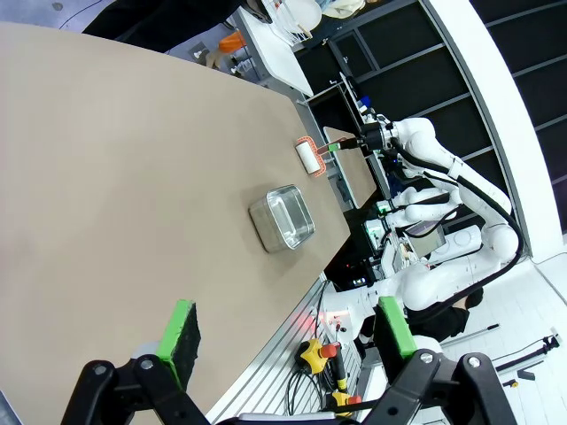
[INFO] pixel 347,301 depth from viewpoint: 109 cm
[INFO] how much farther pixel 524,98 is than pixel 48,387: 286 cm
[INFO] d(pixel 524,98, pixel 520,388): 340 cm
